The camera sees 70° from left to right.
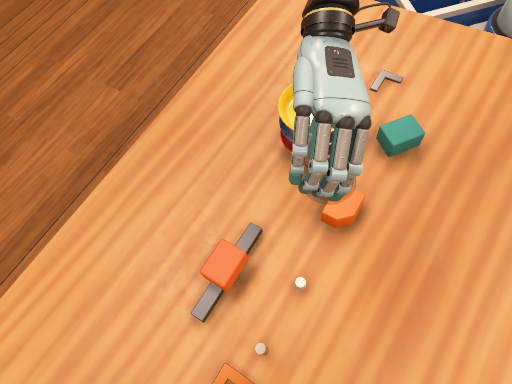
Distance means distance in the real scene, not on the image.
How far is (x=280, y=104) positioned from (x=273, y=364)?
0.508 m

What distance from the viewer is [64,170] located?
6.123ft

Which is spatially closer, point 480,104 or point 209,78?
point 480,104

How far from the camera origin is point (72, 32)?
235.5cm

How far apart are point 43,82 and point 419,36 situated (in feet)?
6.903

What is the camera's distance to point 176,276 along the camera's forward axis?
76.0 cm

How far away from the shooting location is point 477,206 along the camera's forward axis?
0.752 meters

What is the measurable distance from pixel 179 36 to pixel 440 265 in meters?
2.039

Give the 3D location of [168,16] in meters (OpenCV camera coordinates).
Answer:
(-0.557, -1.117, 2.314)

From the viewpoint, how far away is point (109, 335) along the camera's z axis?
0.722m

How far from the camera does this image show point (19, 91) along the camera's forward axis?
216.6 centimetres

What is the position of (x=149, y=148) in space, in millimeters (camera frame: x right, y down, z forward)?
(-269, -110, 917)

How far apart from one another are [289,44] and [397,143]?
1.458 feet

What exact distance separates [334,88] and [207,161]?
519 millimetres

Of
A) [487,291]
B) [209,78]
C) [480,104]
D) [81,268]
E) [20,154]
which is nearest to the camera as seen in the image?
[487,291]

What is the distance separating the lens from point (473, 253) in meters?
0.711

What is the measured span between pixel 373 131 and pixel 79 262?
734mm

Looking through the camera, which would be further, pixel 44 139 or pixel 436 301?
pixel 44 139

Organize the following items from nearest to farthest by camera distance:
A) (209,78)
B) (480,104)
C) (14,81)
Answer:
(480,104) < (209,78) < (14,81)

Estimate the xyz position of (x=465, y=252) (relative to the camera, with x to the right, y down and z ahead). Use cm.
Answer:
(41.1, 11.9, 71.3)

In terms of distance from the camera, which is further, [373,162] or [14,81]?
[14,81]

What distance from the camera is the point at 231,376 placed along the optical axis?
65.7 cm

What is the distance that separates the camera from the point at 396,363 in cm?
64.3
